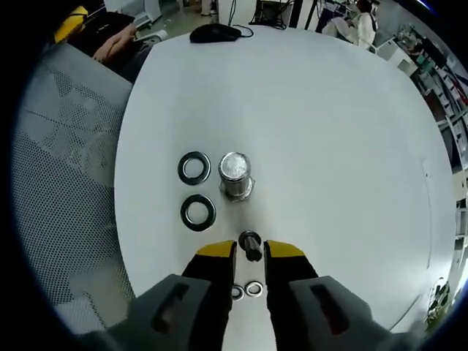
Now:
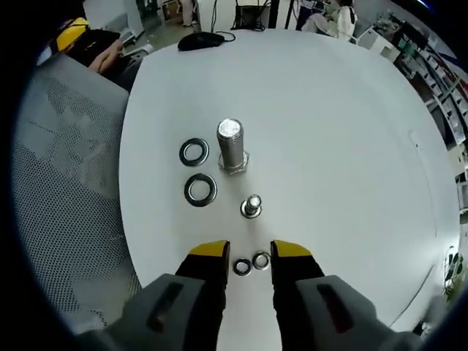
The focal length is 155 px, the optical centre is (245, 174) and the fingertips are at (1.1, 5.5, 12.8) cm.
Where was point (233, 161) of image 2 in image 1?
[236, 192]
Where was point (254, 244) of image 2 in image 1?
[247, 273]
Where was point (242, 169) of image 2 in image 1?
[245, 197]
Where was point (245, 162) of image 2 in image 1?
[249, 190]
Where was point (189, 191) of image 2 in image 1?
[185, 213]
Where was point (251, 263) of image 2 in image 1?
[244, 289]
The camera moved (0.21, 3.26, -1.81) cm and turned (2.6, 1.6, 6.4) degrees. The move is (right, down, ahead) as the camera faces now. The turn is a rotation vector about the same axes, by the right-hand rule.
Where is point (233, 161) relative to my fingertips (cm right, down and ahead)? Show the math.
Same point in image 1: (236, 192)
Lens distortion: small
Corrected for the turn = (236, 192) rotated by (-2.6, -1.6, -6.4) degrees = (234, 200)
Parallax in y = 200 - 161 = 39 px
Pixels from centre = 200 - 174 = 26 px
Depth = (focal length * move down - pixels from centre * move ahead) / parallax = (155 * 3.26 - 26 * (-1.81)) / 39 = (505.3 - (-47.06)) / 39 = 552.36 / 39 = 14.2 cm
Right of the camera = (x - centre x) * depth / focal length = (233 - 245) * 14.2 / 155 = -1.1 cm
Down from the camera = (y - centre y) * depth / focal length = (161 - 174) * 14.2 / 155 = -1.2 cm
From the fingertips = (right, down, depth) - fingertips = (-1.1, -1.2, 14.2) - (1.1, 5.5, 12.8) = (-2.2, -6.7, 1.4) cm
Between the fingers? no
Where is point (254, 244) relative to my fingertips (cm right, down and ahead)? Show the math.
Same point in image 1: (247, 273)
Lens distortion: too large to triangulate
Depth ~ 14.2 cm
Right of the camera ~ 0.9 cm
Down from the camera ~ 7.0 cm
From the fingertips = (right, down, depth) - fingertips = (0.9, 7.0, 14.2) - (1.1, 5.5, 12.8) = (-0.2, 1.5, 1.4) cm
Between the fingers? maybe
